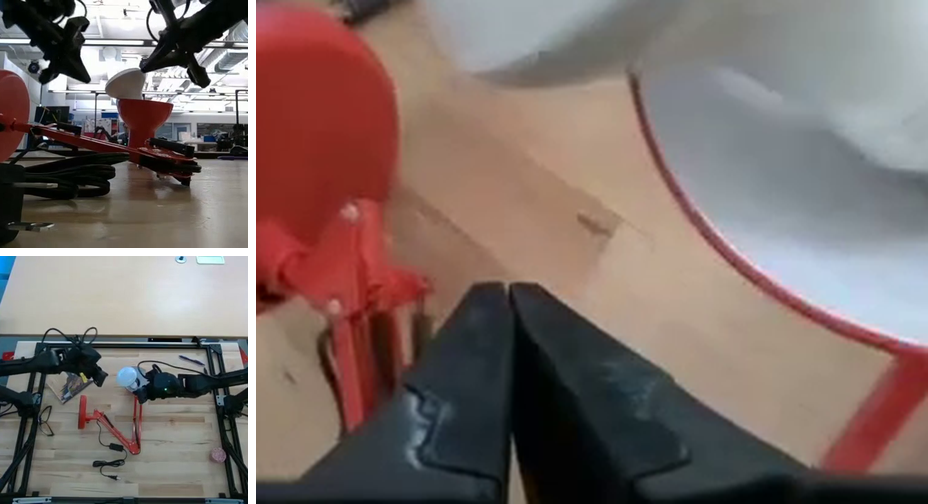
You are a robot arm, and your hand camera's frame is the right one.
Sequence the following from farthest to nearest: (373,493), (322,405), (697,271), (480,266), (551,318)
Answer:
(322,405) > (480,266) > (697,271) > (551,318) > (373,493)

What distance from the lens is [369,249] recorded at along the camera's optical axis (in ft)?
0.994

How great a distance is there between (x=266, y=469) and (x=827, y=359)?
0.277 meters

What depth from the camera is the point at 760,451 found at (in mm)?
68

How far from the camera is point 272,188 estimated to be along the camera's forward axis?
1.042 ft

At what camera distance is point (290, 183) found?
0.324 meters

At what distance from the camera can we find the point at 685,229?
29.4 centimetres

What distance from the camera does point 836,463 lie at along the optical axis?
25.3 cm

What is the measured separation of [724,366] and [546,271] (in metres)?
0.081

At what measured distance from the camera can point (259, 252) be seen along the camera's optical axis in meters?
0.324

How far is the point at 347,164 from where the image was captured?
34.2cm

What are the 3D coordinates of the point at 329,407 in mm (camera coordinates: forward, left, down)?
(372, 126, 75)

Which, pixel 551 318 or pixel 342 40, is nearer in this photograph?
pixel 551 318

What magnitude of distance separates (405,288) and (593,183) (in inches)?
3.33

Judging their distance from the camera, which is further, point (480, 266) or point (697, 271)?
point (480, 266)

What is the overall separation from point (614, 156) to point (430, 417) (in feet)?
0.835

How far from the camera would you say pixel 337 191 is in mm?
345

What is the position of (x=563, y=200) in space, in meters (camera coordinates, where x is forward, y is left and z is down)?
(0.324, 0.012, -0.021)

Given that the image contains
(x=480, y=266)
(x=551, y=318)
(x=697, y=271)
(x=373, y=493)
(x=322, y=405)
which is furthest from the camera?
(x=322, y=405)

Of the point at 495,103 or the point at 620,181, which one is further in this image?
the point at 495,103

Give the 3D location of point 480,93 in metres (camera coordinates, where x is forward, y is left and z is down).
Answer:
(0.362, 0.052, -0.074)

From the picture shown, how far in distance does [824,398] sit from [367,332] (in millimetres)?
159

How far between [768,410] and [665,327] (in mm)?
44
